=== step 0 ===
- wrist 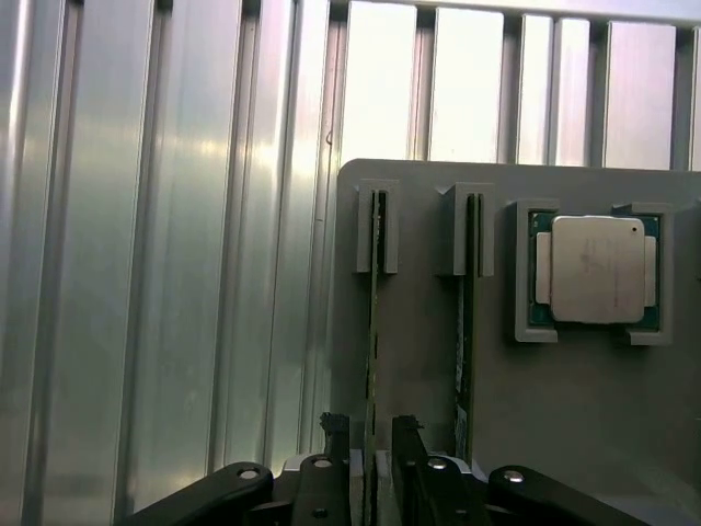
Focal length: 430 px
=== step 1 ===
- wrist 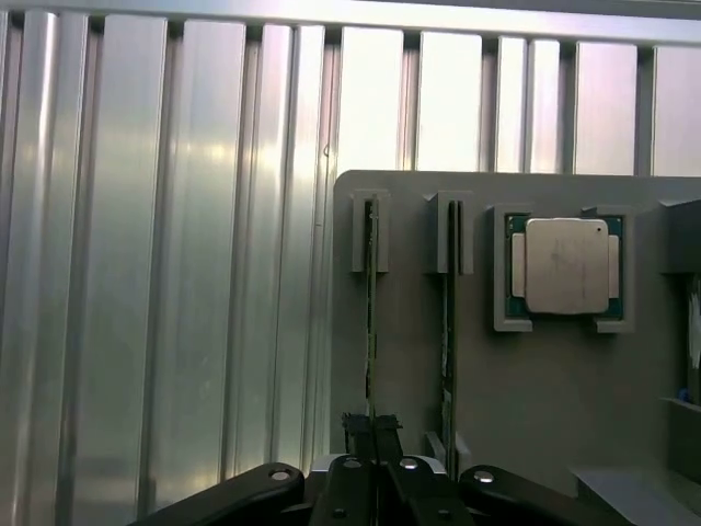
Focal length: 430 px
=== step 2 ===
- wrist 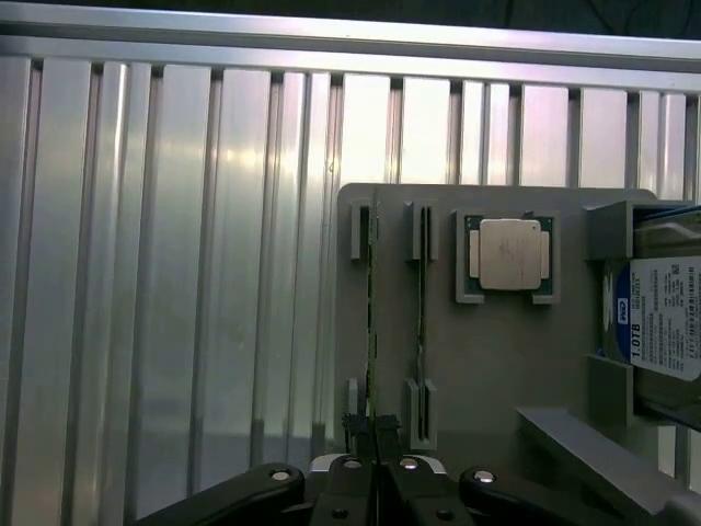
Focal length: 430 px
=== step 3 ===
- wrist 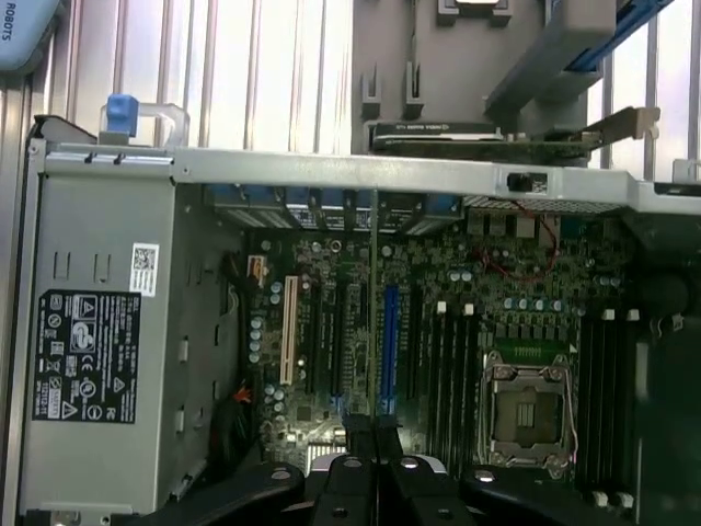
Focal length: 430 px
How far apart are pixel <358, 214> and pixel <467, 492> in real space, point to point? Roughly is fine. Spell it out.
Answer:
One hundred ninety-two millimetres
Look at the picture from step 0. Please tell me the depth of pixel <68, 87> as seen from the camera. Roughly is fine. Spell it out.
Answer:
One hundred ninety-two millimetres
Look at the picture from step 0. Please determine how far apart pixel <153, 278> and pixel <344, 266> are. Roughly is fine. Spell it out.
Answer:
Eighty-five millimetres
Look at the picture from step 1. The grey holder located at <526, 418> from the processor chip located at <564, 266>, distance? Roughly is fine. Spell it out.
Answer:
Seventy-four millimetres
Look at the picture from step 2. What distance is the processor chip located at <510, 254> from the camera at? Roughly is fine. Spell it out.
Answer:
Two hundred sixty-one millimetres
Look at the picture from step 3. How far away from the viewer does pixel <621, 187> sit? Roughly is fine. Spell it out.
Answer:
Two hundred ten millimetres
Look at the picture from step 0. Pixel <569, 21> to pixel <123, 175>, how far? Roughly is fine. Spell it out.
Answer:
Two hundred fifteen millimetres
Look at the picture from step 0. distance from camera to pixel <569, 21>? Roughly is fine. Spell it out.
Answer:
One hundred ninety-six millimetres
